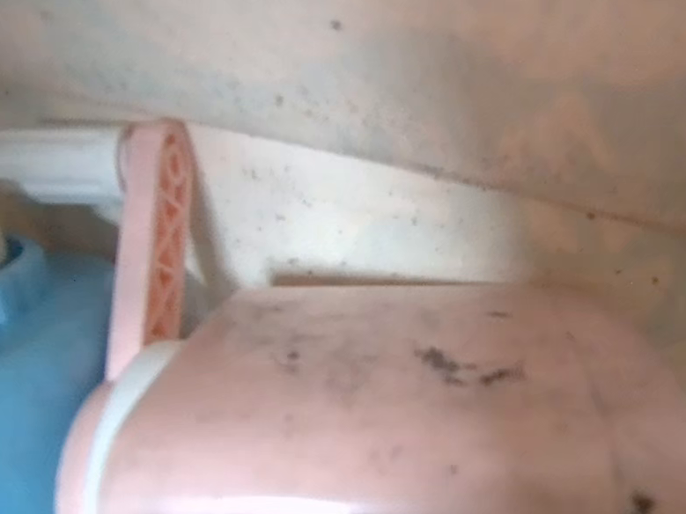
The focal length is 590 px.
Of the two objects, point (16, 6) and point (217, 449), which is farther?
point (16, 6)

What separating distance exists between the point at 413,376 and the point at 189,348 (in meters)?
0.03

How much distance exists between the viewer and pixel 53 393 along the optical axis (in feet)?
0.26

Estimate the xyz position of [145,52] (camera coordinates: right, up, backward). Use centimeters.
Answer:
(-2.5, 2.5, -8.5)

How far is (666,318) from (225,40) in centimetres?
7.2

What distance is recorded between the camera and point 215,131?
0.09m

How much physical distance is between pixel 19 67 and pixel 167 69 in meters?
0.02

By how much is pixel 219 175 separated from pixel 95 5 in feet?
0.08

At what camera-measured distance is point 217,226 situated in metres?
0.09

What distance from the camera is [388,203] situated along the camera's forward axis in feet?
0.28

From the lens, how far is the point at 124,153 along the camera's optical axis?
0.09m

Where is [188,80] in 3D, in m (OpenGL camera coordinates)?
(-0.020, 0.022, -0.085)

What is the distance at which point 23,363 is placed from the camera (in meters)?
0.08

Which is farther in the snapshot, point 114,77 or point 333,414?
point 114,77

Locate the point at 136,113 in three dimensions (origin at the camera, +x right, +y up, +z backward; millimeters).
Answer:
(-28, 18, -90)

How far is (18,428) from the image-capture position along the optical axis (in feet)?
0.25

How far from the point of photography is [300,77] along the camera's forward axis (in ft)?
0.27

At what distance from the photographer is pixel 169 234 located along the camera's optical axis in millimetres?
86

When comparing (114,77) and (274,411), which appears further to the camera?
(114,77)

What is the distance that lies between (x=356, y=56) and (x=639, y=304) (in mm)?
53
